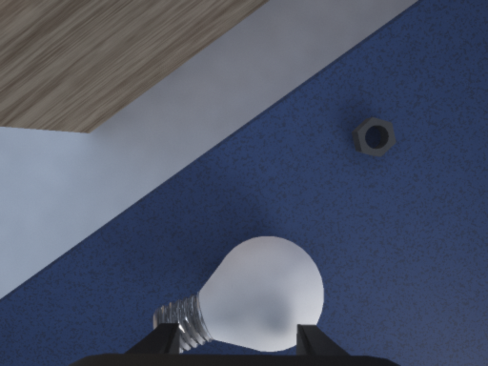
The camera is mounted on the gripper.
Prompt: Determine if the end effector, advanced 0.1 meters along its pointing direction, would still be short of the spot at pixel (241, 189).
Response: no

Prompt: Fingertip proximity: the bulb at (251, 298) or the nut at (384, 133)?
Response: the bulb

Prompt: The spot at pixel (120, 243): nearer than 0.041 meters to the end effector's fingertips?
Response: no

